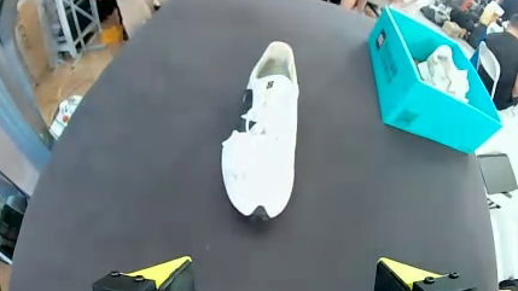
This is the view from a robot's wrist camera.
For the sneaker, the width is 0.09 m.
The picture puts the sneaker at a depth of 0.35 m.
